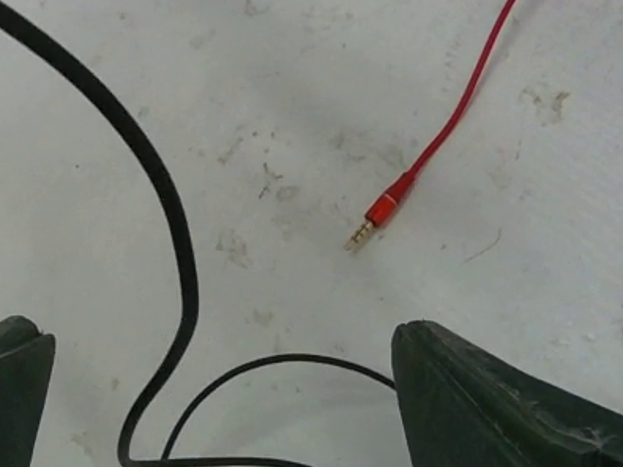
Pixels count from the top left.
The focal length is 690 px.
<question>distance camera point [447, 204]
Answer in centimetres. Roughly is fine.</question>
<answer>26 centimetres</answer>
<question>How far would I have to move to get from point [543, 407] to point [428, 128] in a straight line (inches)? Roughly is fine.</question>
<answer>8 inches</answer>
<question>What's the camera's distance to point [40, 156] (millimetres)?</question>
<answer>353 millimetres</answer>
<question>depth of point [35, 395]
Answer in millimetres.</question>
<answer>131 millimetres</answer>
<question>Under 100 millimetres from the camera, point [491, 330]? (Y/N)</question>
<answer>N</answer>
